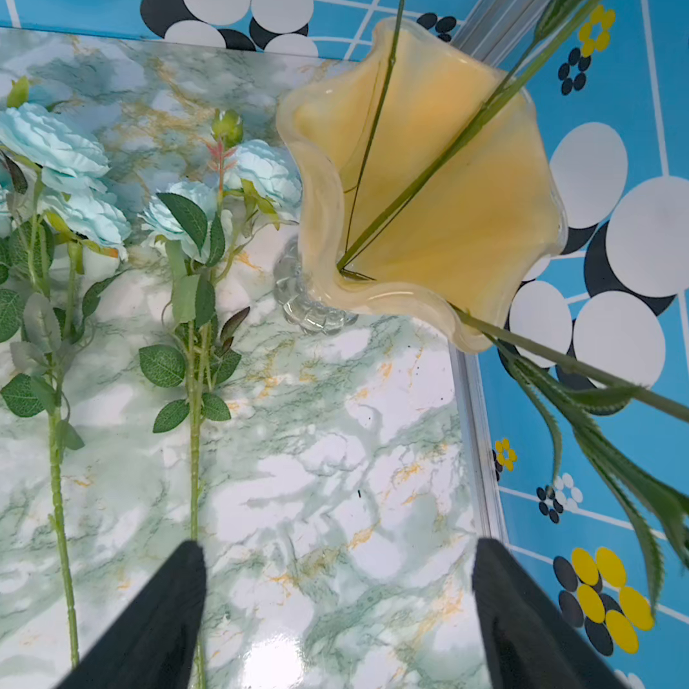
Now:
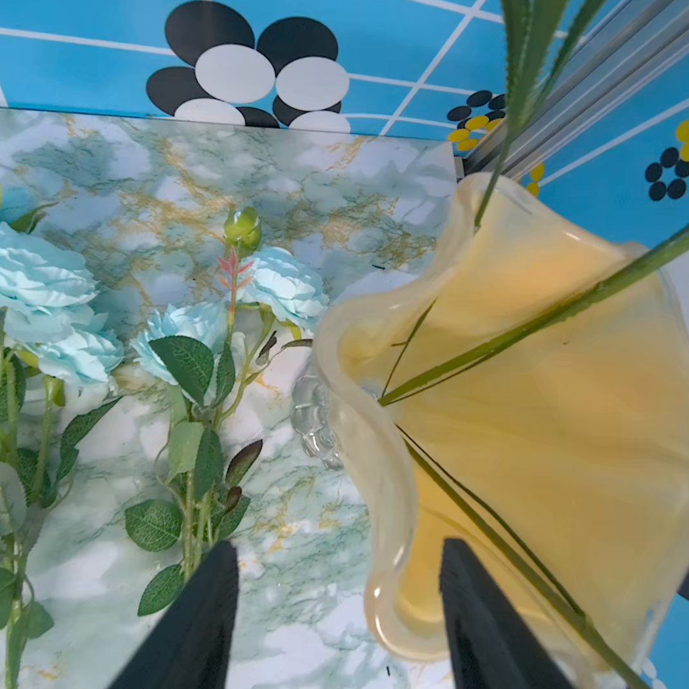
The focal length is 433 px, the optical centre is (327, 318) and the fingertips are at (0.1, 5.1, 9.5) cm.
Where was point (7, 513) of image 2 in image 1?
[47, 337]
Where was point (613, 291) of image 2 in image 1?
[495, 110]
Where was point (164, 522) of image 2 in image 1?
[171, 365]
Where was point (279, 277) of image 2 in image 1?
[258, 159]
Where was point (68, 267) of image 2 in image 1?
[88, 138]
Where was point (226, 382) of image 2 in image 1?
[218, 246]
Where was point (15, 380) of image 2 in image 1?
[46, 240]
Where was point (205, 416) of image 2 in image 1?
[202, 272]
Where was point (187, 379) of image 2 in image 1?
[187, 226]
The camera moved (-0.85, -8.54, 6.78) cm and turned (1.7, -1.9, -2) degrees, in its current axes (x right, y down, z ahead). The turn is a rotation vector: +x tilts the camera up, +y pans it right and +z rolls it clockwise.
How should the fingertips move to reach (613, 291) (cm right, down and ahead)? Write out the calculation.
Same point in image 1: (495, 110)
Lens distortion: small, but non-square pixels can throw off triangulation
Depth ≈ 16.5 cm
Right of the camera = (x - centre x) × depth / focal length = (613 - 327) × 16.5 / 433 = 10.9 cm
Down from the camera = (y - centre y) × depth / focal length = (291 - 318) × 16.5 / 433 = -1.0 cm
From the fingertips = (right, down, depth) - fingertips = (10.9, -1.0, 16.5) - (0.1, 5.1, 9.5) = (10.8, -6.1, 7.0) cm
Between the fingers? no
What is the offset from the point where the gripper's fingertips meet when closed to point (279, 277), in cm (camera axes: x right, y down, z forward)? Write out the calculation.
Same point in image 1: (258, 159)
Lens distortion: small, but non-square pixels can throw off triangulation
Depth ≈ 28.2 cm
Right of the camera ≈ -3.1 cm
Down from the camera ≈ -2.5 cm
From the fingertips = (right, down, depth) - fingertips = (-3.1, -2.5, 28.2) - (0.1, 5.1, 9.5) = (-3.2, -7.6, 18.7) cm
Between the fingers? no
